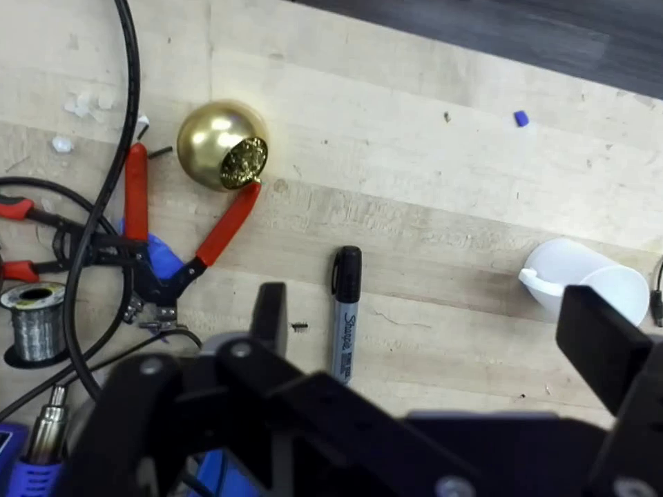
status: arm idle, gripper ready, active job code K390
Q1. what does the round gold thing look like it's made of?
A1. shiny metal

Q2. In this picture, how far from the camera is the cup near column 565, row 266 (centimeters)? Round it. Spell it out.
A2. Forty-three centimetres.

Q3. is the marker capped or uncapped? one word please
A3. capped

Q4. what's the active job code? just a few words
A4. K390

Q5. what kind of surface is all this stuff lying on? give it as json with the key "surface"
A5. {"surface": "light wooden tabletop"}

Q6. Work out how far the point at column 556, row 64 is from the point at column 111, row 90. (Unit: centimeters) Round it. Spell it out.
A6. One hundred twenty-six centimetres.

